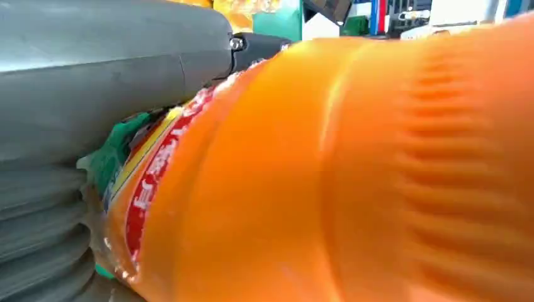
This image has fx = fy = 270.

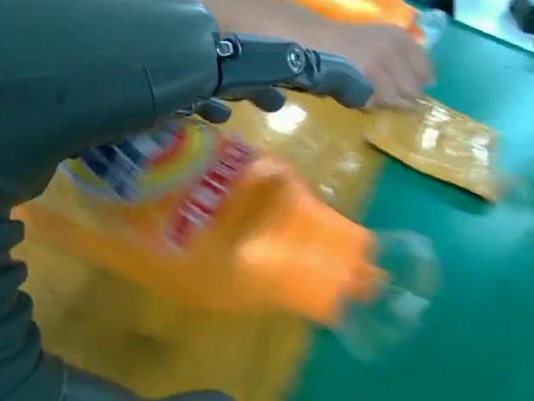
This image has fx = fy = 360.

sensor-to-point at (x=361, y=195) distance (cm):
22.3
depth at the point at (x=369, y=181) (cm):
23.2
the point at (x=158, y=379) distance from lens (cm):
13.9
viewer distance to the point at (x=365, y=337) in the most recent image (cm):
16.5
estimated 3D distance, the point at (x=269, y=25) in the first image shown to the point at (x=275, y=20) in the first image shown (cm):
3.6
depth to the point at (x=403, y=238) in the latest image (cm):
20.7
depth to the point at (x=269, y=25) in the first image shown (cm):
63.7
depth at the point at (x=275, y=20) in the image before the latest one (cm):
65.9
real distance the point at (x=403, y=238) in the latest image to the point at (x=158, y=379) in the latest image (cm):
14.8
